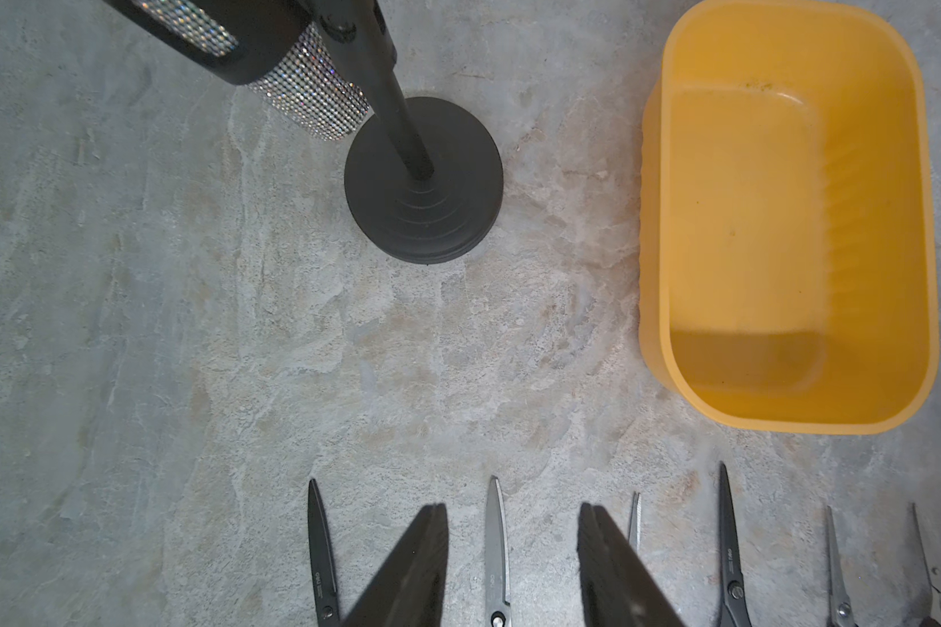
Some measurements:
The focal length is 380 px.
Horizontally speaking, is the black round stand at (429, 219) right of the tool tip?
Nope.
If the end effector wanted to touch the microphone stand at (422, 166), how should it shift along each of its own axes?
Left by 0.061m; up by 0.046m; forward by 0.184m.
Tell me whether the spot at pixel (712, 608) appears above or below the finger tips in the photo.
Below.
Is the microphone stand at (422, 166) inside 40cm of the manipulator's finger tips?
Yep.
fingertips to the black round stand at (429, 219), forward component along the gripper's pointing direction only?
0.185m.
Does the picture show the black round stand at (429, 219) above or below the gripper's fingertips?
Above.
